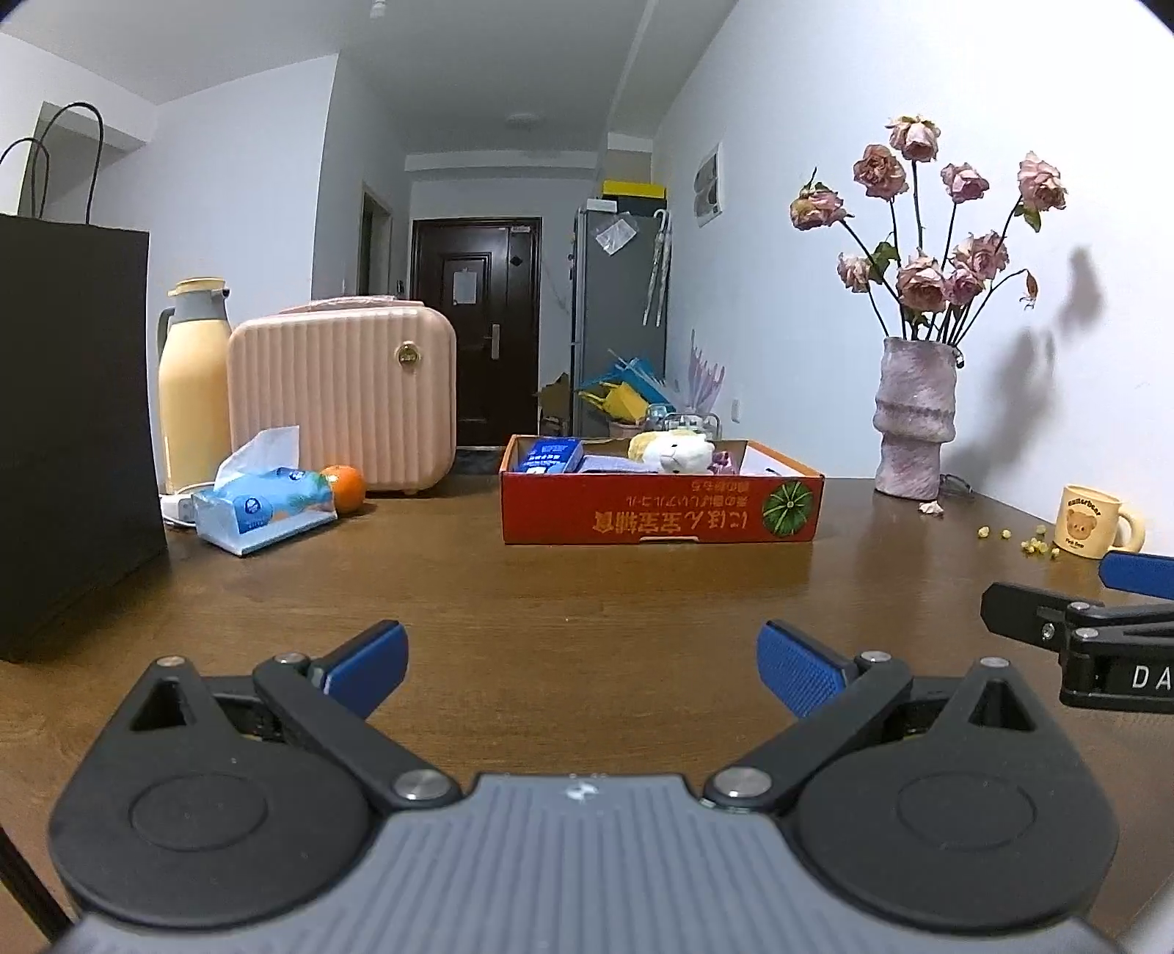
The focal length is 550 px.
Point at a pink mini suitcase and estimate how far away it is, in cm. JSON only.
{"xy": [365, 372], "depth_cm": 62.0}
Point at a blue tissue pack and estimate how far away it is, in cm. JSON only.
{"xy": [552, 455], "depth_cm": 56.7}
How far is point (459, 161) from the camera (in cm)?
410.1
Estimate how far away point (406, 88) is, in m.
2.77
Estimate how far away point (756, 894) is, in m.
0.04
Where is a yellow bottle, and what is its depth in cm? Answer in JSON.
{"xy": [193, 329], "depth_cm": 59.8}
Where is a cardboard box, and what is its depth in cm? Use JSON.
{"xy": [772, 501], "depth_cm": 52.8}
